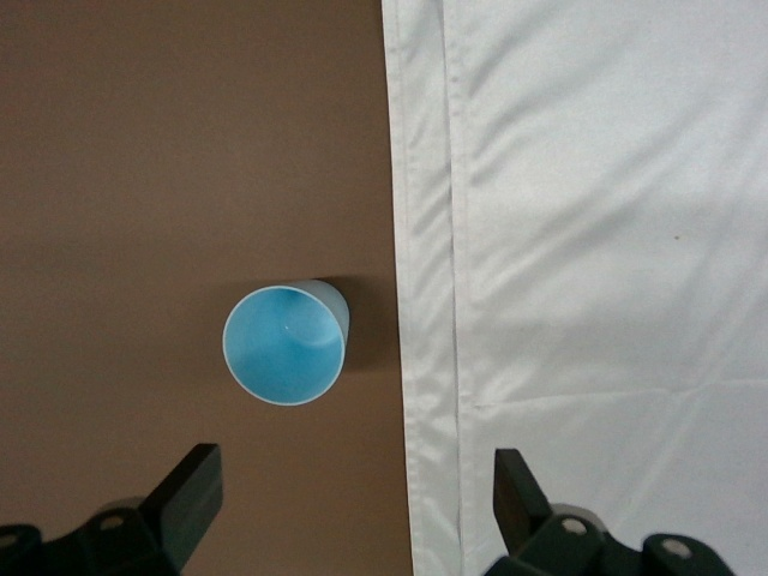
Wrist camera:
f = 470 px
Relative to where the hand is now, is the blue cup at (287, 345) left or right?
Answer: left
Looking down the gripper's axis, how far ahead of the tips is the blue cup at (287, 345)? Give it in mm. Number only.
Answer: 195
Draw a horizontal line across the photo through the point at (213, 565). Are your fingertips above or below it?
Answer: above
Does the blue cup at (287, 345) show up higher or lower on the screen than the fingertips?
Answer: higher
